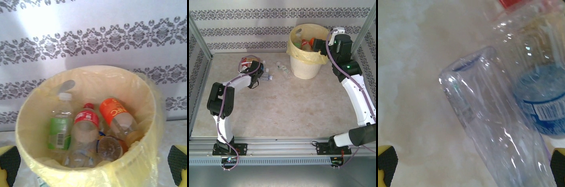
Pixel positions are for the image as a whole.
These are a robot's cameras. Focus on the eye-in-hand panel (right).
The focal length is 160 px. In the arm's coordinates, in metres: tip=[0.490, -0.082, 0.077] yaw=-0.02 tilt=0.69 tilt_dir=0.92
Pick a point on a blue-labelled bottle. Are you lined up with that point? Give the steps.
Blue-labelled bottle: pixel (550, 108)
Spot straight below the gripper: (445, 138)
Gap right in the image ≈ 0.068 m
Gap up in the image ≈ 0.028 m
Image right, in the arm's axes = (cos(yaw), sin(yaw)) = (cos(-0.02), sin(-0.02)) = (1.000, -0.020)
Image up, in the arm's axes = (-sin(yaw), cos(yaw)) = (0.020, 1.000)
Move = gap right · image right + gap up · image up = 0.068 · (1.000, -0.020) + 0.028 · (0.020, 1.000) = (0.069, 0.027) m
Target = tip + move = (0.490, -0.082) + (0.069, 0.027) = (0.559, -0.055) m
Distance to move = √(0.069² + 0.027²) = 0.074 m
Lined up (within 0.02 m)? 0.074 ≥ 0.02, so no
